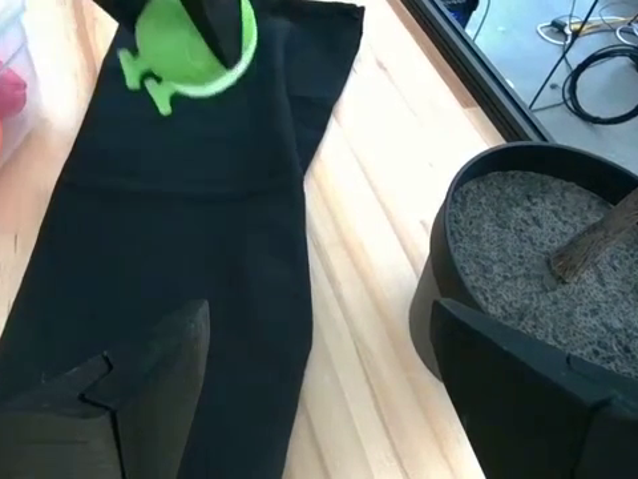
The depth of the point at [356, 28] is 39.1 cm.
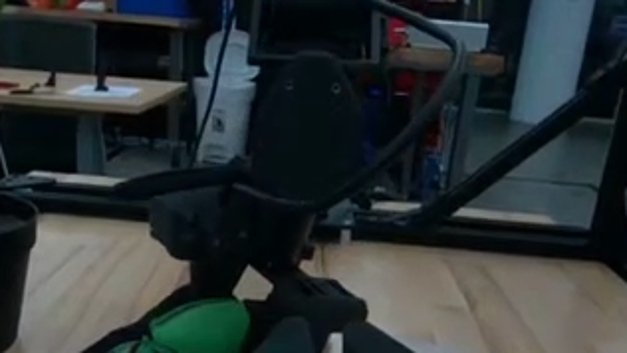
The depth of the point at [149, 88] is 281.3 cm.
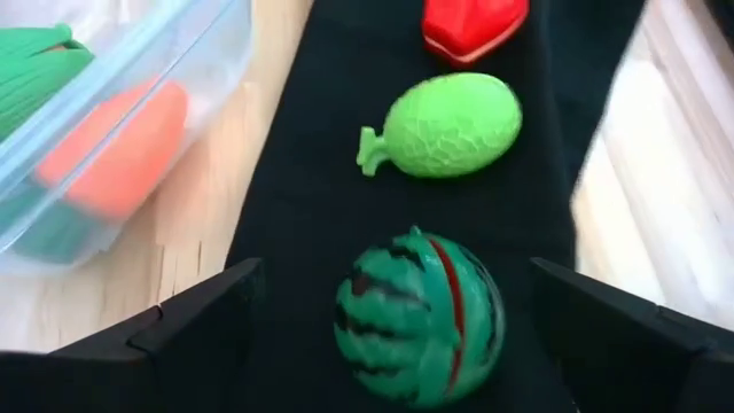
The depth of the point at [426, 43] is 22.3 cm.
